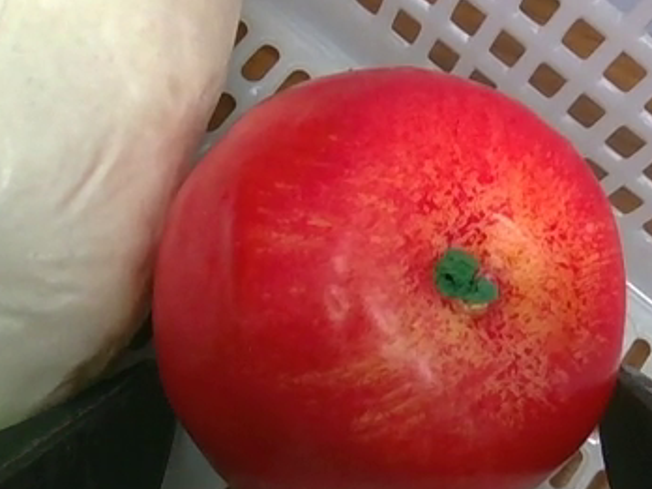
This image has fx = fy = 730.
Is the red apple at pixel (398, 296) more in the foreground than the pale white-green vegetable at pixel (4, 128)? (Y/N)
Y
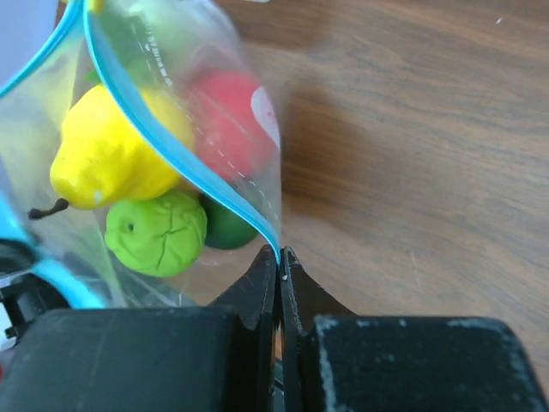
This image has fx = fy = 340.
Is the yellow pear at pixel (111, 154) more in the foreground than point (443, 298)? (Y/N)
Y
